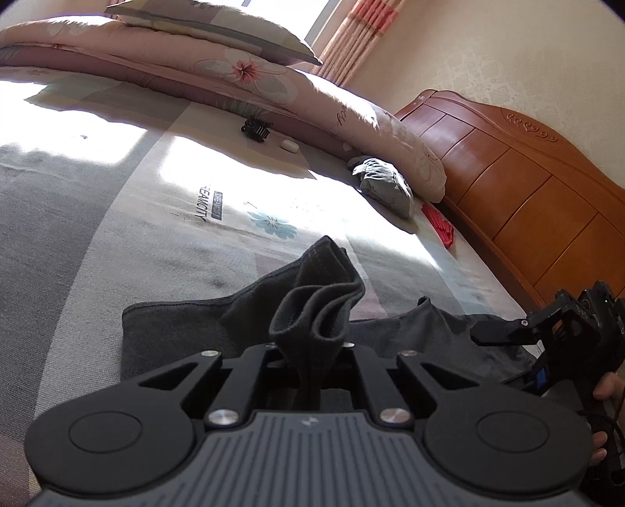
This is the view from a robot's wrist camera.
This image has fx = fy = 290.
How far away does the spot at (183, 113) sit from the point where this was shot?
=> 0.591 m from the camera.
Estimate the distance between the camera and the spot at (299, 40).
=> It's 0.733 m away.
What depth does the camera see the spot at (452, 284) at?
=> The depth is 0.581 m.
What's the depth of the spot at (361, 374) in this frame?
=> Its depth is about 0.079 m.
